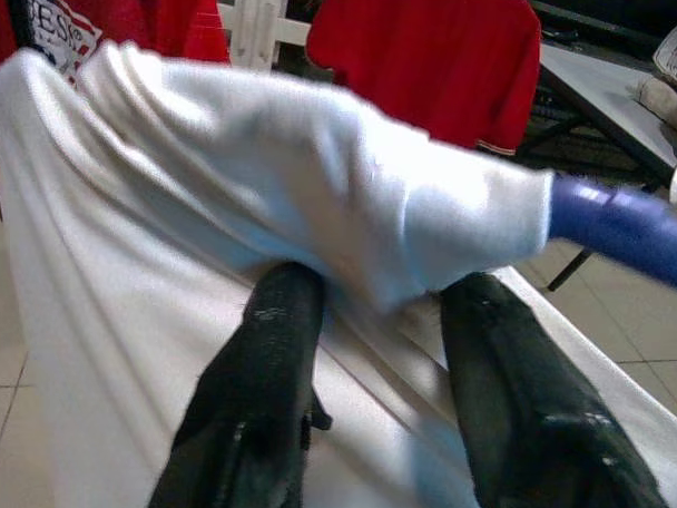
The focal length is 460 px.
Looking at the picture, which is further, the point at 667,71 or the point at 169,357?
the point at 667,71

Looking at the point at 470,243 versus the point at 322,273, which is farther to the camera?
the point at 322,273

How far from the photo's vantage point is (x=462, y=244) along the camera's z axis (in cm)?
7.1

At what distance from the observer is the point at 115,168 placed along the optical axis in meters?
0.106

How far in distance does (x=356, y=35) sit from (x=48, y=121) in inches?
31.95

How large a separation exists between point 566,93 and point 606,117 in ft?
0.306

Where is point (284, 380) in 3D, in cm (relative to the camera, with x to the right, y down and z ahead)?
(-0.8, 1.8, 6.3)

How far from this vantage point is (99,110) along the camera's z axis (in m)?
0.105

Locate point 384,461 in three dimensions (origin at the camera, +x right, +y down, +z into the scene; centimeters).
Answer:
(1.0, 4.5, 9.6)

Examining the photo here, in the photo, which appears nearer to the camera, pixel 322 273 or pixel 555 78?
pixel 322 273

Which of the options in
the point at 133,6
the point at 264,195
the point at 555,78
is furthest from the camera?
the point at 555,78

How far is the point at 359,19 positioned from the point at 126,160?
819 millimetres

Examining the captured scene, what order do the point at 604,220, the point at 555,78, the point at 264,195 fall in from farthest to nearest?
the point at 555,78 → the point at 264,195 → the point at 604,220

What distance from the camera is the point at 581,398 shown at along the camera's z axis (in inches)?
2.38

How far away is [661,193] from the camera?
604mm

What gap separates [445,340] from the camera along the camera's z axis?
0.274ft

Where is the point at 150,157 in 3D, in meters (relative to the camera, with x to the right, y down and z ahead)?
(-0.042, -0.022, 0.101)

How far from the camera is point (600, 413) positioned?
0.060 m

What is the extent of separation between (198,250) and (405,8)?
81.2 centimetres

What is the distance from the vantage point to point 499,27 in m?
0.745

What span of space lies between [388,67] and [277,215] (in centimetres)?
82.2

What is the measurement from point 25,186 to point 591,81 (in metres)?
0.923

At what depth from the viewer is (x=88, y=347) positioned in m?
0.112
